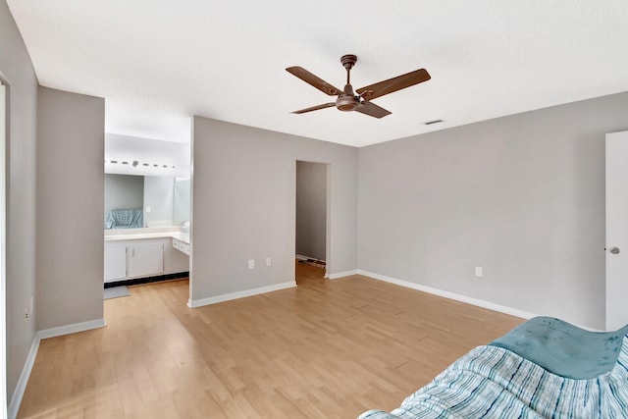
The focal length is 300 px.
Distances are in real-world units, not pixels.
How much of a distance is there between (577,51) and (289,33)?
2006 millimetres

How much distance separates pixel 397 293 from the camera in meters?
4.29

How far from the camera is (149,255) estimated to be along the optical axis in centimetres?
461

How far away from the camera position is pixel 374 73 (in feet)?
8.03

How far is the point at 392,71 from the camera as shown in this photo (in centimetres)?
241

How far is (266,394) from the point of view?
202 centimetres

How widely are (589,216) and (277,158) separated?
372 cm

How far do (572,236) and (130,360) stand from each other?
4368 mm

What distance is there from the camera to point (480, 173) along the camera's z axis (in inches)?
151

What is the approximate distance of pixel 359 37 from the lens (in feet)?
6.39

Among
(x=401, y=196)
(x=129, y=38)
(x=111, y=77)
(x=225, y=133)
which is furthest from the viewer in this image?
(x=401, y=196)

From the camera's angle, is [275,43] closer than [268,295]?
Yes

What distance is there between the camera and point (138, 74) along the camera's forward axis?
2537 mm

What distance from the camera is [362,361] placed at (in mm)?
2451

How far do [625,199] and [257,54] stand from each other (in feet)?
11.2

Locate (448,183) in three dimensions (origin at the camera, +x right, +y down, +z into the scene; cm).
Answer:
(189, -36, 416)

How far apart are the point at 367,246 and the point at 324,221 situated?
1378 mm

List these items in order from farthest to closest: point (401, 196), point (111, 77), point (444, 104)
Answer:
point (401, 196) > point (444, 104) > point (111, 77)

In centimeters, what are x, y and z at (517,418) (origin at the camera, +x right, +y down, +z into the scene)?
(68, 70, 99)

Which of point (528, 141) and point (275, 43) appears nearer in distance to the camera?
point (275, 43)

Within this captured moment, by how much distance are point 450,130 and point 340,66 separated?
2.46 meters

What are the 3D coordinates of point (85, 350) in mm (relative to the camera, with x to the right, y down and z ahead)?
(-1981, 1227, 2580)
